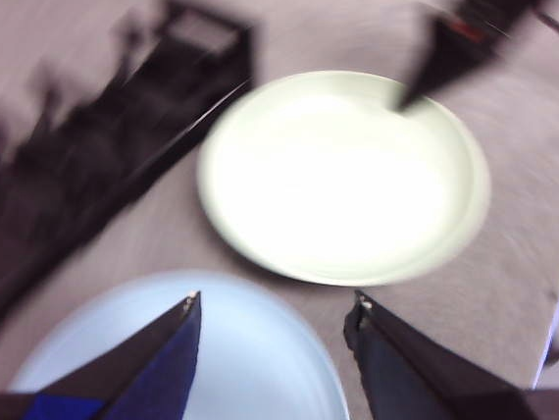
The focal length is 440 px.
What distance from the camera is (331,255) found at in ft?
1.145

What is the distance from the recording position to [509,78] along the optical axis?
0.486 m

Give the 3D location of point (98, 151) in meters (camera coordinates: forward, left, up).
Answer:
(0.386, 0.156, 0.050)

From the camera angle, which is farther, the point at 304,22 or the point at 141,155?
the point at 304,22

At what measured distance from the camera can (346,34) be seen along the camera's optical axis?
1.835 feet

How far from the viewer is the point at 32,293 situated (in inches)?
13.19

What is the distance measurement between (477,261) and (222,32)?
30.7 cm

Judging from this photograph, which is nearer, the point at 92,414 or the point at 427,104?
the point at 92,414

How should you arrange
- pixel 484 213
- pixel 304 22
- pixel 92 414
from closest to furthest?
pixel 92 414, pixel 484 213, pixel 304 22

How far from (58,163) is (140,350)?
33.0 centimetres

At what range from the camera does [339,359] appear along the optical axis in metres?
0.301

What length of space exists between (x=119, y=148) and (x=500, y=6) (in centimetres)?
32.2

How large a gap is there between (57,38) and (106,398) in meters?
0.621

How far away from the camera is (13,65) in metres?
0.547

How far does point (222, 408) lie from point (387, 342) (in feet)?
0.715

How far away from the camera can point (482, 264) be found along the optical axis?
343mm

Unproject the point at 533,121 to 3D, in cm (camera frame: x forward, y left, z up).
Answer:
(44.1, -24.8, 8.7)

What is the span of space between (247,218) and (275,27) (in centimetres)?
31.4

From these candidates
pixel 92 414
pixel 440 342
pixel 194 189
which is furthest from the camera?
pixel 194 189

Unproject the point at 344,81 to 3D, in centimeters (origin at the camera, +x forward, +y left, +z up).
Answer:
(44.9, -6.5, 12.8)

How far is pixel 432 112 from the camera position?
0.428 metres

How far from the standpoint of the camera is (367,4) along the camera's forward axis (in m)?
0.604

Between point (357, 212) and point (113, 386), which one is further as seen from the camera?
point (357, 212)
